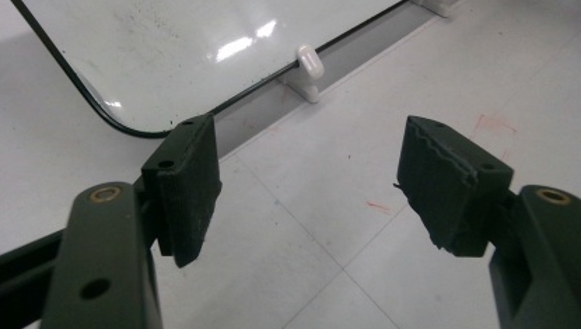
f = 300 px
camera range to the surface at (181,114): 16.0 cm
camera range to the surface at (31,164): 18.0 cm
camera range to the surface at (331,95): 22.0 cm
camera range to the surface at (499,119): 21.3 cm
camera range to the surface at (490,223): 8.0 cm
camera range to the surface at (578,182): 18.6 cm
